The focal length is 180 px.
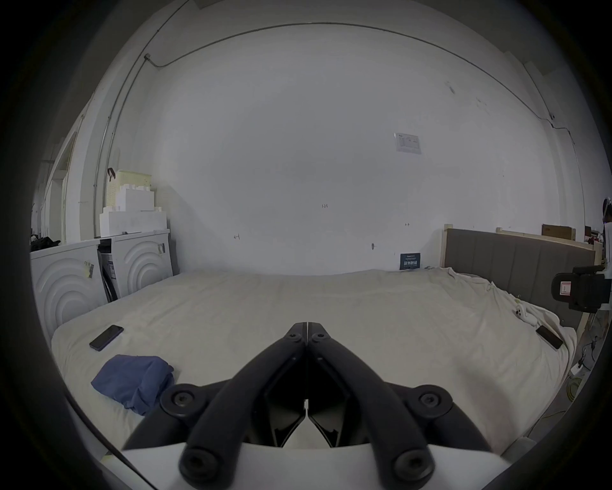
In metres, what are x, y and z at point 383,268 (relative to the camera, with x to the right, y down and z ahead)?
(0.563, 0.166, 1.236)

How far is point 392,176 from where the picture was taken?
1151 millimetres

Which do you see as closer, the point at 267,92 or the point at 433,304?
the point at 433,304

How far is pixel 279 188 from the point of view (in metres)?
1.21

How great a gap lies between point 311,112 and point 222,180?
2.784 ft

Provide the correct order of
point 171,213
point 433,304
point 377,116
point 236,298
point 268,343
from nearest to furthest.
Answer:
point 268,343 < point 433,304 < point 236,298 < point 377,116 < point 171,213

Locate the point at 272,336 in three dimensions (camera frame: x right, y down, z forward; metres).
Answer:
(-0.105, 0.279, 0.505)

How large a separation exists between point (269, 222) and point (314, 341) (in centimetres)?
120.5

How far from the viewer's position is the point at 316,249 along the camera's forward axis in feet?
4.09

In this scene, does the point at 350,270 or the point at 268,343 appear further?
the point at 350,270

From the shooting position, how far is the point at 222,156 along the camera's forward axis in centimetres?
119.8

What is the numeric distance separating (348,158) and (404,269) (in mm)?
906

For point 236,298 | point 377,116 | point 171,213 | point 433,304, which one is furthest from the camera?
point 171,213

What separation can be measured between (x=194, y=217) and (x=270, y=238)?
26.53 inches

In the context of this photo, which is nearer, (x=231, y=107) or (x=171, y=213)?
(x=231, y=107)

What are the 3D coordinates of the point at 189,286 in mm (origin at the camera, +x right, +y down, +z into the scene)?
(-672, 234, 883)

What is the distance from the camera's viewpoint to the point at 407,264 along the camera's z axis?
3.999 ft

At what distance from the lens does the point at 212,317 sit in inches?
23.17

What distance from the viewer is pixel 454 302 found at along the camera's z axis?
57.5 centimetres

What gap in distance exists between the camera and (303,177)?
1192 millimetres

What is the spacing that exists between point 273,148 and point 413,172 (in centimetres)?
105.3

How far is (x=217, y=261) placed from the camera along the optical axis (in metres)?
1.30

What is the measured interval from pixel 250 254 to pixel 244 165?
66.7cm
